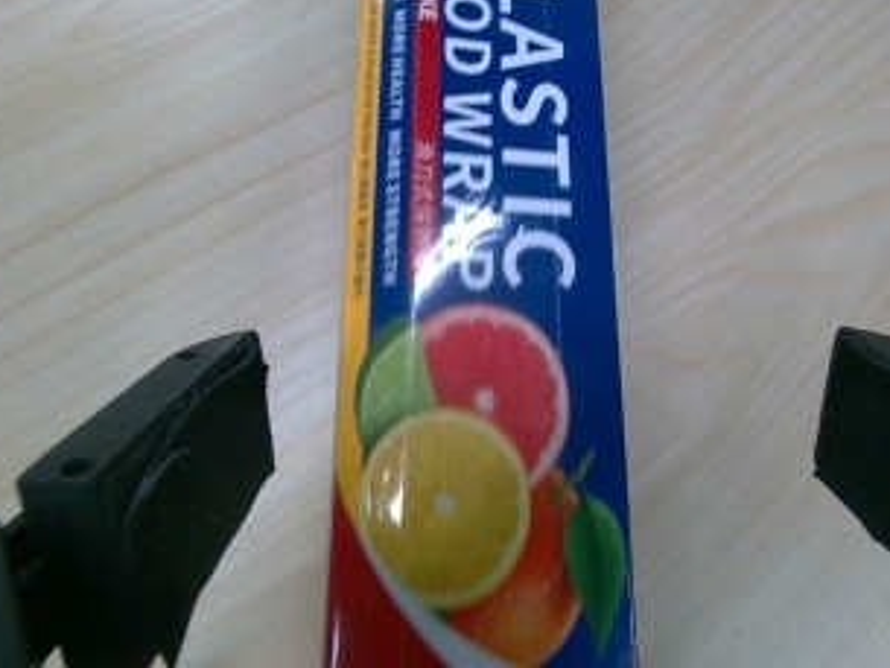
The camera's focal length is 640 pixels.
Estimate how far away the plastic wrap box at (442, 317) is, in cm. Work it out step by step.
Real span: about 5.2 cm
Edges: (345, 317), (614, 317)
Apparent span = 614 - 345 = 269 px
Depth = focal length * real span / apparent span = 640 * 5.2 / 269 = 12.4 cm
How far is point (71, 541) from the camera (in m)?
0.060
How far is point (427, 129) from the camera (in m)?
0.130
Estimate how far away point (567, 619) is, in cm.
10.9
